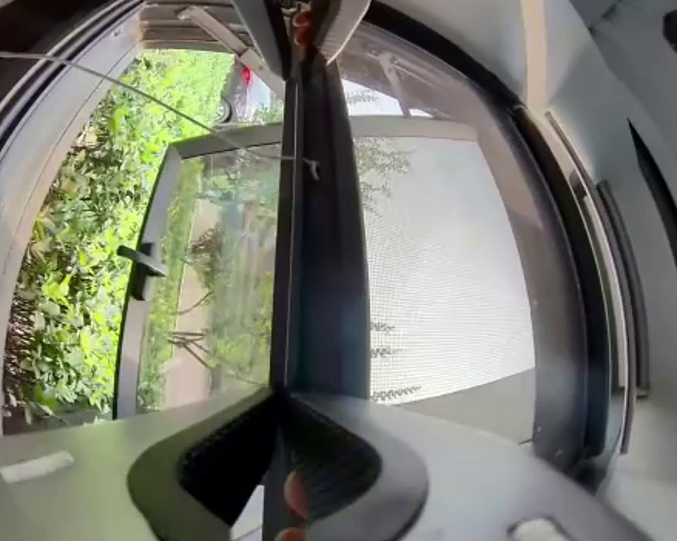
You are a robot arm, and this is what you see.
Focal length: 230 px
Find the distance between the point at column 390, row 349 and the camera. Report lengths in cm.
38.4cm.
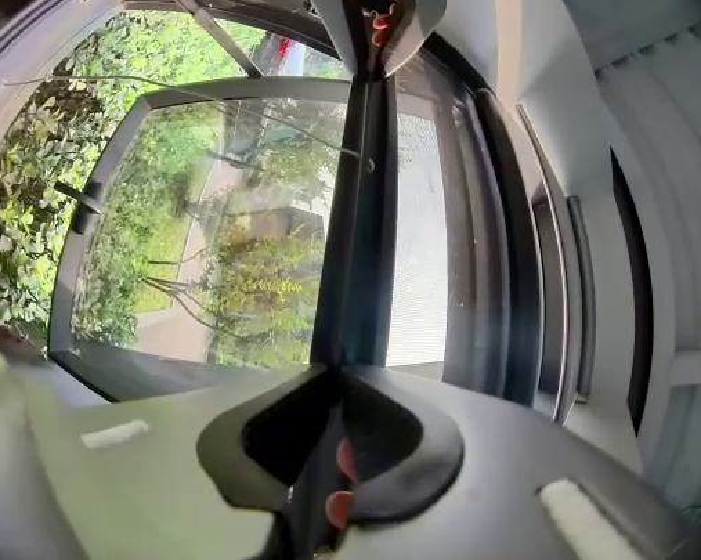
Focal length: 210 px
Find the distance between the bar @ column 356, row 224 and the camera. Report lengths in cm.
12.4cm.
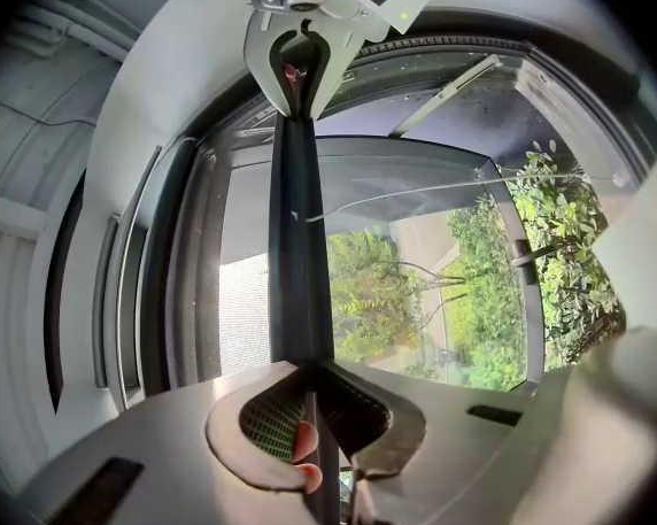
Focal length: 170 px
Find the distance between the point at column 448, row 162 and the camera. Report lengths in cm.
42.2cm.
